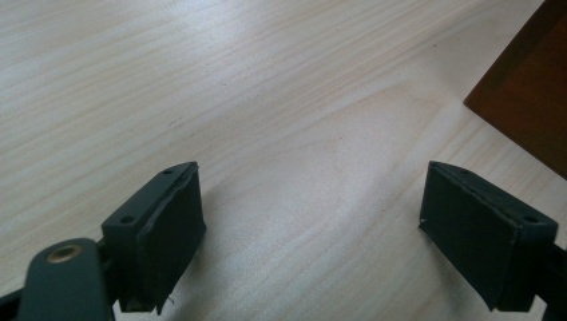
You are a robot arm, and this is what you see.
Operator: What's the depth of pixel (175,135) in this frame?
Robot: 12.1 cm
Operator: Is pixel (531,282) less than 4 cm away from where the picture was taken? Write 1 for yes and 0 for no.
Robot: 0
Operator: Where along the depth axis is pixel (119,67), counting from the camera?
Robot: 14.1 cm
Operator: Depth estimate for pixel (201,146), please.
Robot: 11.9 cm
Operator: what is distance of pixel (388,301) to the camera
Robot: 9.1 cm
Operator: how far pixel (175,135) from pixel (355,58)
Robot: 9.3 cm
